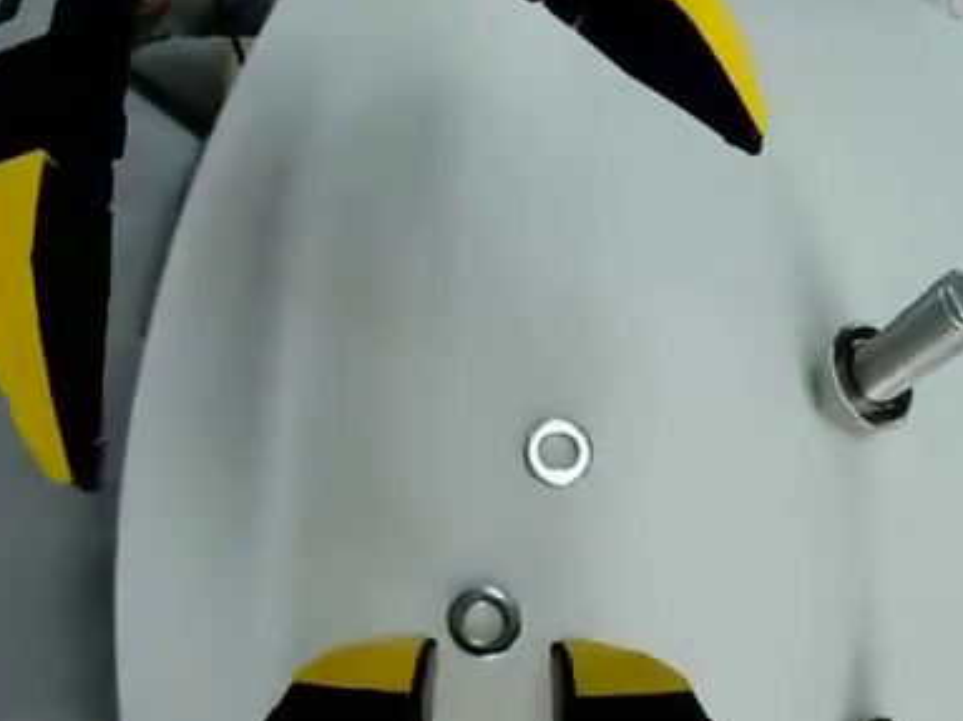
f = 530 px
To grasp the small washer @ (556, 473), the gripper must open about 0.019 metres.
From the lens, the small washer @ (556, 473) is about 0.147 metres away.
